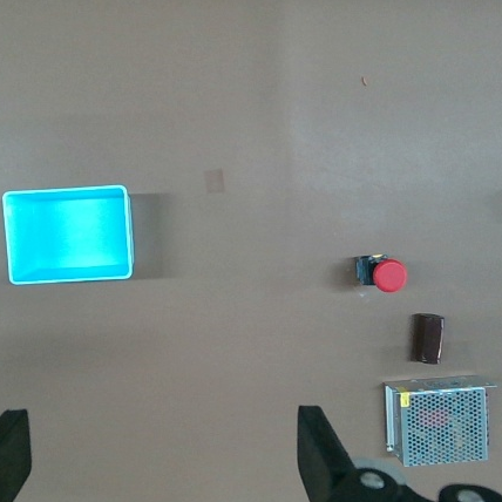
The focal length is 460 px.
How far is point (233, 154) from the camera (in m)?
0.586
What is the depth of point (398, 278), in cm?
52.0
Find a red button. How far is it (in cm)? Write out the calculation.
Pixel: (391, 273)
Edges: (373, 275), (406, 275)
Apparent span = 406 - 373 = 33 px
Actual span: about 3.8 cm
Depth = focal length * actual span / apparent span = 460 * 3.8 / 33 = 53.0 cm
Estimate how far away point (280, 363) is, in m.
0.606
